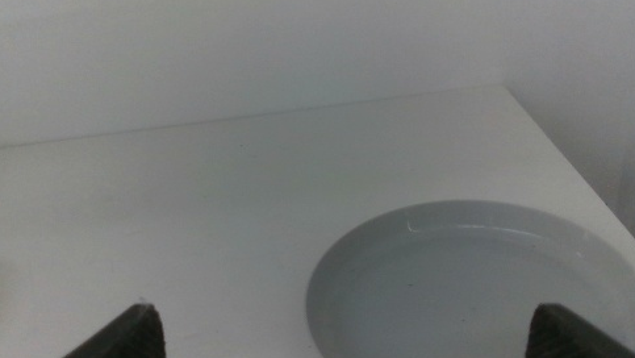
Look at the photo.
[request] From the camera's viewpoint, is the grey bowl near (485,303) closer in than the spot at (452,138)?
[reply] yes
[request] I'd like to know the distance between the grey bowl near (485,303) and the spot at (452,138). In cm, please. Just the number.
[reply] 22.3
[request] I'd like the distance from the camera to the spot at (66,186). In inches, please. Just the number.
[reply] 21.4
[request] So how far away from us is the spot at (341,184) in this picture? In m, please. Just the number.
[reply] 0.495
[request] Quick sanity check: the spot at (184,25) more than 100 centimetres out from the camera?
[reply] no
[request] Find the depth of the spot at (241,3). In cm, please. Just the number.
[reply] 57.2
